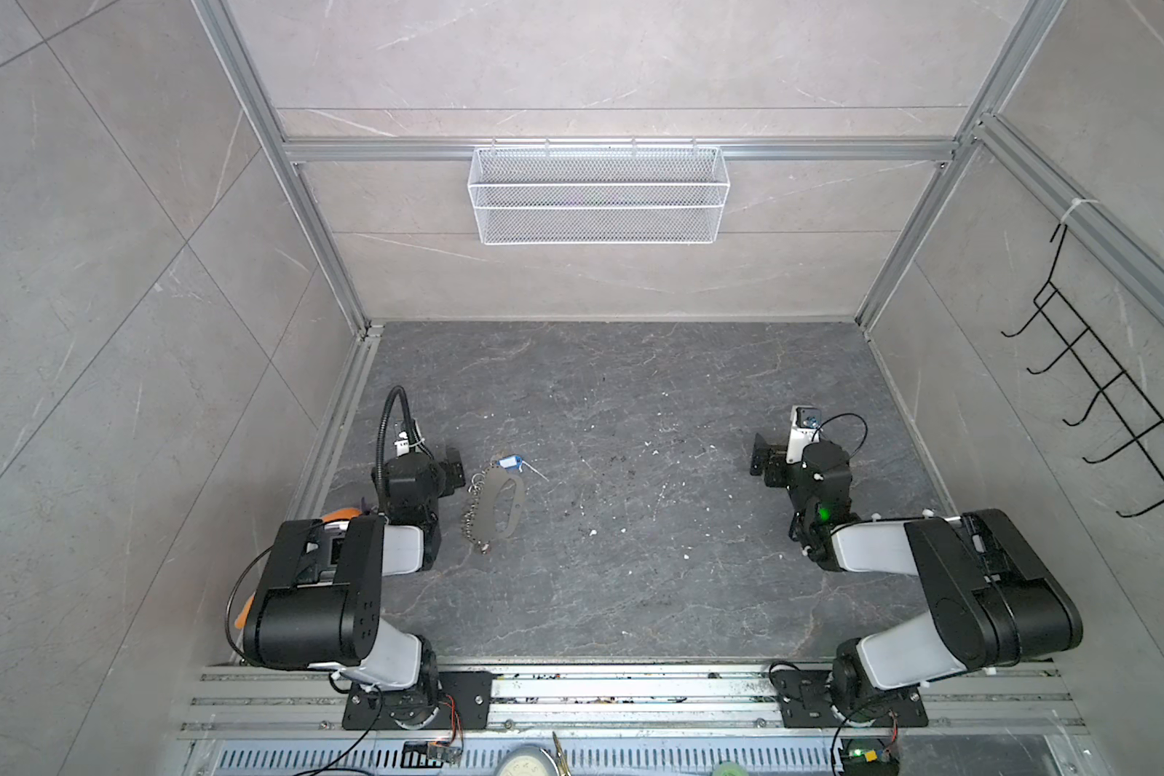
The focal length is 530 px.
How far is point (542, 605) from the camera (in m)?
0.840
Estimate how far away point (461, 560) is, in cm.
88.5
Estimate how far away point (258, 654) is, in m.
0.441
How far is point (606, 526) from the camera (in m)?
0.919
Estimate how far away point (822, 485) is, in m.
0.721
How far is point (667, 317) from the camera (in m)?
1.263
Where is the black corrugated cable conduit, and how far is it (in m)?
(416, 442), 0.814 m
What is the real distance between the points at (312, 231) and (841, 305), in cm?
116.2
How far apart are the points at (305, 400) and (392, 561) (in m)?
0.564
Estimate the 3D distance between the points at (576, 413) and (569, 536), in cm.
25.5
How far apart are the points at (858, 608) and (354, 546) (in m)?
0.758
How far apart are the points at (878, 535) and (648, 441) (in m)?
0.475
